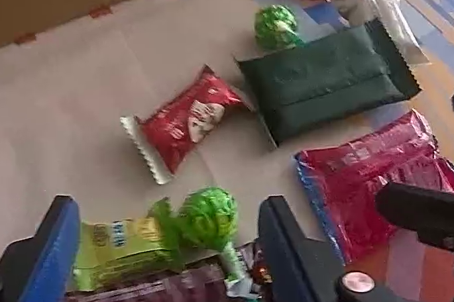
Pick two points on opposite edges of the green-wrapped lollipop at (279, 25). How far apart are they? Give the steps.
Physical span ~ 2.5 cm
Endpoints: (254, 32), (296, 22)
Span in pixels = sqrt((296 - 254)**2 + (32 - 22)**2) = 43 px
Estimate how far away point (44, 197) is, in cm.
17.7
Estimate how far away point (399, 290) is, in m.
0.14
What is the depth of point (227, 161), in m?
0.19
